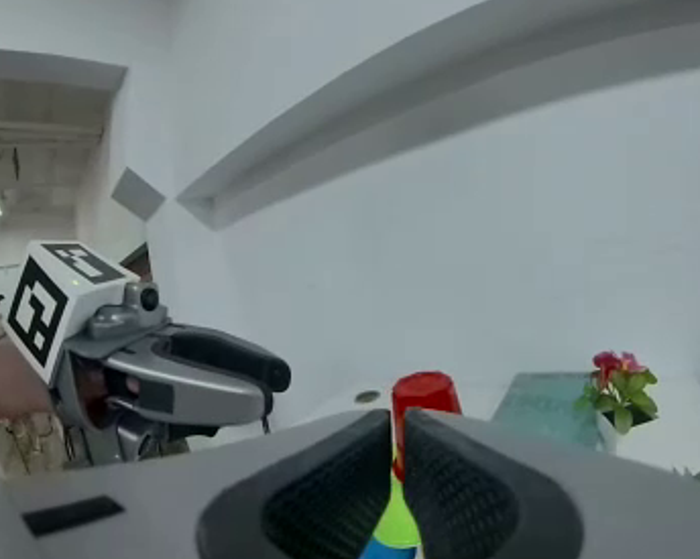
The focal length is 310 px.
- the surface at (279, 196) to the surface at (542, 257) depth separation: 45.3 centimeters.
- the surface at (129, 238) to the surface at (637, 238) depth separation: 158.9 centimeters.
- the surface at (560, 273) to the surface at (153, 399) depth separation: 33.8 centimeters.
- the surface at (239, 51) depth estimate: 78.4 centimeters.
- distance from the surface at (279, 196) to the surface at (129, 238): 168.2 centimeters.
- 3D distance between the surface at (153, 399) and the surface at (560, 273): 61.7 centimeters.
